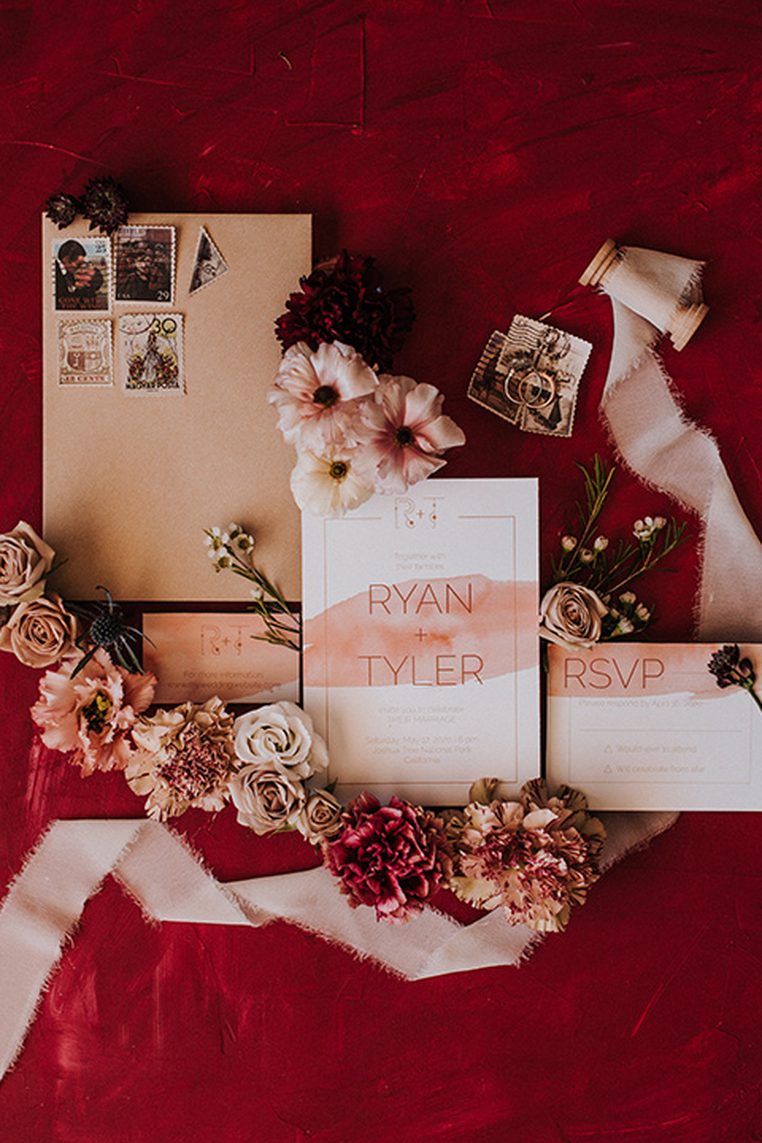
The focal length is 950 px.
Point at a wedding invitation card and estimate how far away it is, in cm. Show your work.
Position in the image: (426, 638)
Opposite edges: (416, 800), (435, 480)
Span in the image = sqrt((435 - 416)**2 + (800 - 480)**2) = 321 px
Real span ~ 17.2 cm
Depth = focal length * real span / span in the image = 950 * 17.2 / 321 = 50.9 cm
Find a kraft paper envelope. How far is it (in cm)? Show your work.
Position in the image: (177, 437)
Opposite edges: (129, 599), (237, 215)
Span in the image = sqrt((237 - 129)**2 + (599 - 215)**2) = 399 px
Real span ~ 21.3 cm
Depth = focal length * real span / span in the image = 950 * 21.3 / 399 = 50.7 cm
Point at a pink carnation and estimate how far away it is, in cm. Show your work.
Position in the image: (529, 856)
Opposite edges: (451, 880), (604, 832)
Span in the image = sqrt((604 - 451)**2 + (880 - 832)**2) = 160 px
Real span ~ 8.1 cm
Depth = focal length * real span / span in the image = 950 * 8.1 / 160 = 48.1 cm
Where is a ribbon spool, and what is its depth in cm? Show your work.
Position in the image: (650, 288)
Opposite edges: (596, 254), (702, 319)
Span in the image = sqrt((702 - 596)**2 + (319 - 254)**2) = 124 px
Real span ~ 6.6 cm
Depth = focal length * real span / span in the image = 950 * 6.6 / 124 = 50.6 cm
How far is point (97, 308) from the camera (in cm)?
50.7
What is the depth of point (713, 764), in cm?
51.4
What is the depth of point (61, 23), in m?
0.510
